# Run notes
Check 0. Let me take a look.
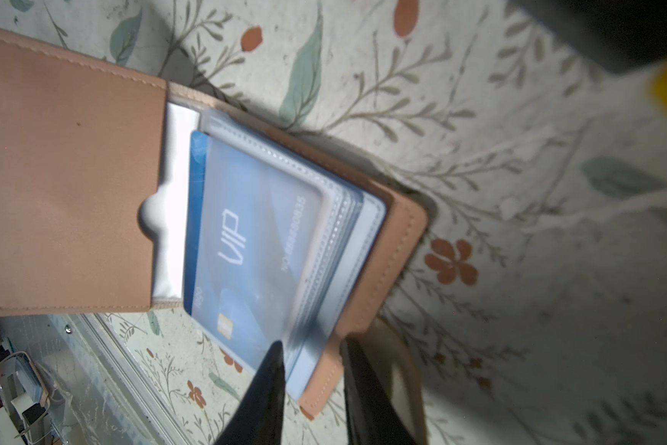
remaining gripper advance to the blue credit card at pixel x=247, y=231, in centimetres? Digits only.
1.6
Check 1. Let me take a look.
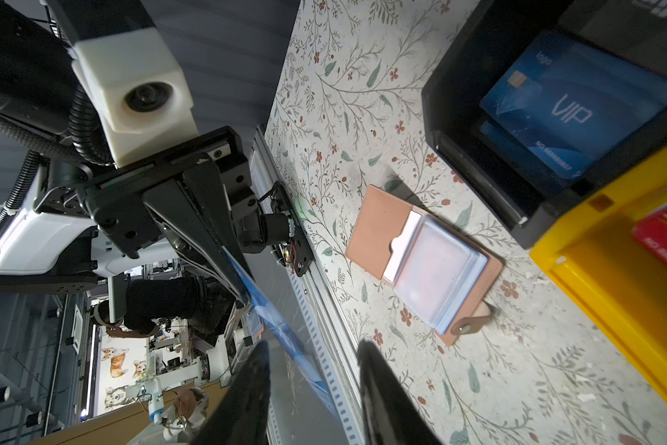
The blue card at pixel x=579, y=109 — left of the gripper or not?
No
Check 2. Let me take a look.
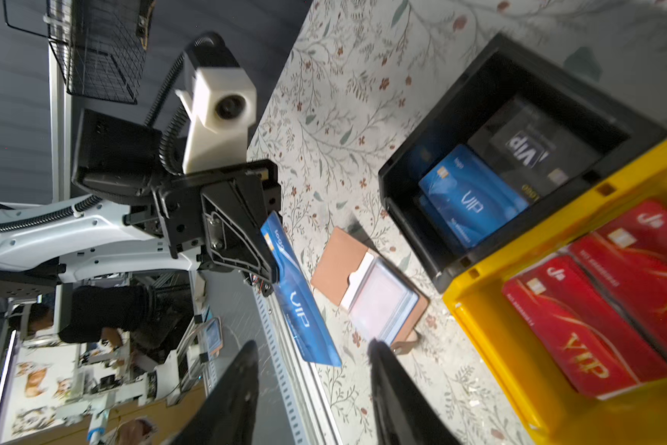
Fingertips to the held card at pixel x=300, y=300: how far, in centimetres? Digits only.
5.9
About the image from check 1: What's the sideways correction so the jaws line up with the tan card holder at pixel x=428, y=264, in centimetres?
right by 12.1
